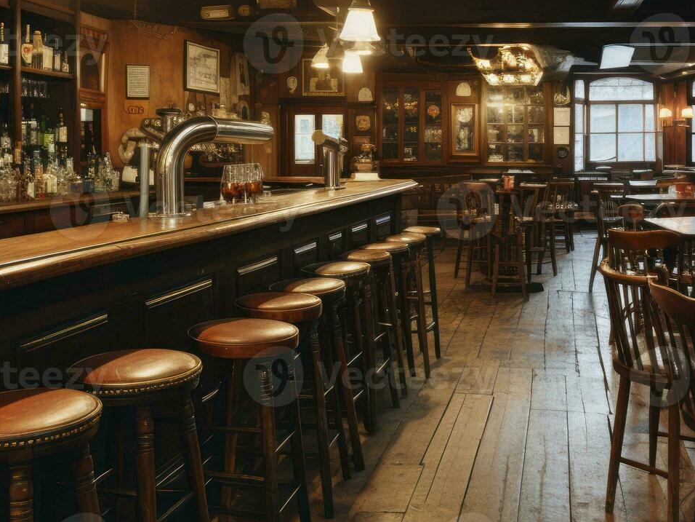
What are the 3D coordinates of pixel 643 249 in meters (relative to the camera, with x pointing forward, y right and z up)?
(3.52, 1.41, 0.05)

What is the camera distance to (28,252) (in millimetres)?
1905

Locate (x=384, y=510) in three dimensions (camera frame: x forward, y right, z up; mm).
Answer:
(2813, 140, -908)

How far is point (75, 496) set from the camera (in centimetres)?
206

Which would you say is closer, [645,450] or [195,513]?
[195,513]

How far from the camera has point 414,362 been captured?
15.3ft

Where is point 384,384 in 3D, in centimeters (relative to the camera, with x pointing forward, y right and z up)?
(434, 22, -69)

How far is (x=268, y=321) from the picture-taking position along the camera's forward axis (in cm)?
252

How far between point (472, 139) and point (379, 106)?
1.62m

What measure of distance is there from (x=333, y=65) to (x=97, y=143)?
15.0 feet

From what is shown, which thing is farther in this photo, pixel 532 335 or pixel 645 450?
pixel 532 335

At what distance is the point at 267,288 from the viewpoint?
3404mm

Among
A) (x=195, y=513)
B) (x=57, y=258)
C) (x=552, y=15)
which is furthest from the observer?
(x=552, y=15)

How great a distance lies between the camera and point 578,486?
2.93 meters

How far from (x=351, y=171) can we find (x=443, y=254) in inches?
79.2

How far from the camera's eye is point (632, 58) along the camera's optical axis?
1201 cm

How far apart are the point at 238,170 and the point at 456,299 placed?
12.7 feet

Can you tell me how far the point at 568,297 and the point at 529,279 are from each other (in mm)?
920

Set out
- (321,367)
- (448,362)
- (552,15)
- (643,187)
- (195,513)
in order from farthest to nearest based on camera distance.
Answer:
(643,187) → (552,15) → (448,362) → (321,367) → (195,513)

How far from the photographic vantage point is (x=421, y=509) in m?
2.79

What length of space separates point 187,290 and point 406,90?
33.0 ft

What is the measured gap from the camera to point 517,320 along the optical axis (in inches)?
238

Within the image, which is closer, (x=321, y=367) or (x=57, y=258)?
(x=57, y=258)
